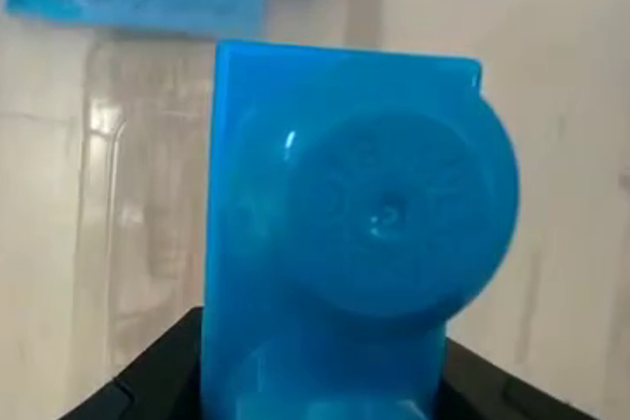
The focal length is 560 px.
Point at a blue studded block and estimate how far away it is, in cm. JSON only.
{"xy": [356, 250], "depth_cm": 5.8}
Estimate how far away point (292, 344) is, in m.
0.07
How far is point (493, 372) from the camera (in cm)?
7.7
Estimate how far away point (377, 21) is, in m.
0.22
